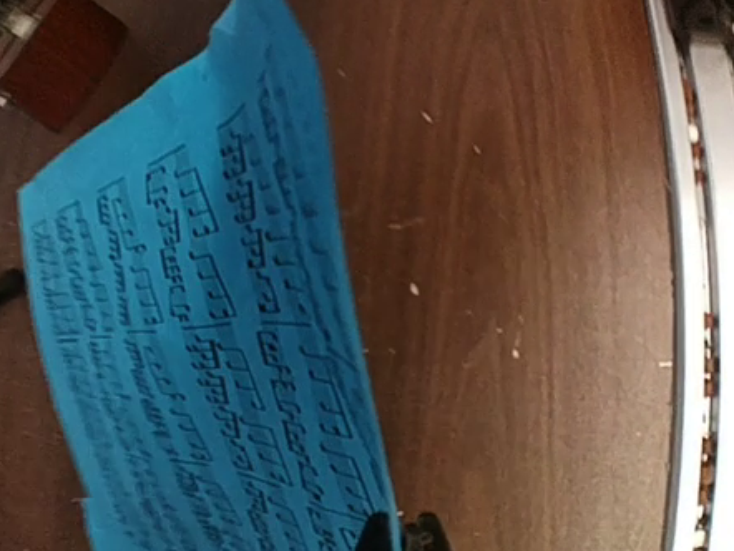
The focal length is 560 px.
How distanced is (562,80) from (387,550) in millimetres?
252

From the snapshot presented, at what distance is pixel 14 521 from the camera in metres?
0.289

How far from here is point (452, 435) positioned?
240 millimetres

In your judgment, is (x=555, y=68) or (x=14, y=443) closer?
(x=555, y=68)

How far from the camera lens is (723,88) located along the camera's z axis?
239mm

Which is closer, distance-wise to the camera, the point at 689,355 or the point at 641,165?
the point at 689,355

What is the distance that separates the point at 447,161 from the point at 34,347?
274 millimetres

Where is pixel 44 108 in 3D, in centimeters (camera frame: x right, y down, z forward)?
(-21.9, -10.9, 32.3)

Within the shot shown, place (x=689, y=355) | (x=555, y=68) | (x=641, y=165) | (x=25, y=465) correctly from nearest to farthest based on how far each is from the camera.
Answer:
(x=689, y=355)
(x=641, y=165)
(x=555, y=68)
(x=25, y=465)

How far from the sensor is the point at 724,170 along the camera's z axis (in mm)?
232

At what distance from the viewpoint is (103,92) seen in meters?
0.344

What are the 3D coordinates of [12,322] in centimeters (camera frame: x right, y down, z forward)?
(-23.6, 3.4, 32.1)

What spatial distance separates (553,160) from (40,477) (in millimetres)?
344

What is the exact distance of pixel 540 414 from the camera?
0.232 meters

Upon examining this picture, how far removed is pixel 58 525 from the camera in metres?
0.280

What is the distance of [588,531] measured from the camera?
0.704 ft

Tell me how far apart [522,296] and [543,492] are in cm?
8.9

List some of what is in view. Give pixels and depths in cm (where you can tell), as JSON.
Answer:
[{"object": "cyan music sheet", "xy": [198, 334]}, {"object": "brown table", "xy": [513, 249], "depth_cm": 25.1}]
